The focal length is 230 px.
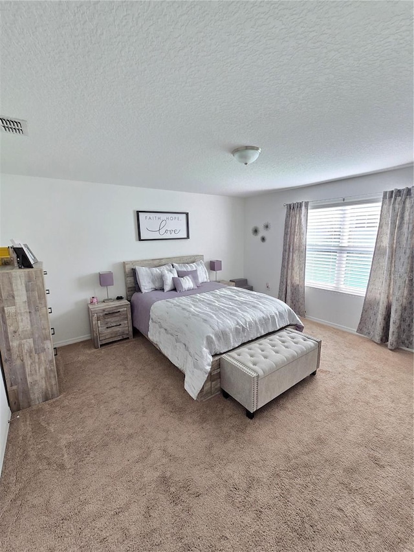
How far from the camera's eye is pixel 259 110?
4.98 feet

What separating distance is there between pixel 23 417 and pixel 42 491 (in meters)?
0.84

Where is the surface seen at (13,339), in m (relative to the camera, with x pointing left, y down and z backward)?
(1.72, 0.56, -2.03)

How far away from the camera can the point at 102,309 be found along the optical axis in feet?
10.7

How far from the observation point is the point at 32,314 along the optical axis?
2.09 m

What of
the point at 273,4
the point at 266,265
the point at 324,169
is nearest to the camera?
the point at 273,4

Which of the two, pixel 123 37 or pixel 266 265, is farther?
pixel 266 265

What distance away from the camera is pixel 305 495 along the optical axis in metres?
1.40

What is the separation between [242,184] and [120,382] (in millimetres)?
3282

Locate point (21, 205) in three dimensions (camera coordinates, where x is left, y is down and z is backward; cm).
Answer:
(239, -91, -296)

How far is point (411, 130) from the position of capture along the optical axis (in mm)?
1831

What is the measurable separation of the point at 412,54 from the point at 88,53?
146 cm

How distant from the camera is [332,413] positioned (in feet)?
6.62

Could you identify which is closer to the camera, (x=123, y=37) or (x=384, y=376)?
(x=123, y=37)

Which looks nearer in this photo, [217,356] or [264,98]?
[264,98]

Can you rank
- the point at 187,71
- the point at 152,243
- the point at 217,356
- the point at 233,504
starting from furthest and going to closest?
the point at 152,243
the point at 217,356
the point at 233,504
the point at 187,71

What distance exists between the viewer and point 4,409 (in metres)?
1.87

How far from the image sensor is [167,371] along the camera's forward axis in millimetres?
2717

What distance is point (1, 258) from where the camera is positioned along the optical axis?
234 centimetres

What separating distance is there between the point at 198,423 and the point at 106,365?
1.50 m

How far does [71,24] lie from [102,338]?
3205 mm

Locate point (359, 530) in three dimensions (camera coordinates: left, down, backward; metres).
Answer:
(-0.82, 1.37, -1.23)

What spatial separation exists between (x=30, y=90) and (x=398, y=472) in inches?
128
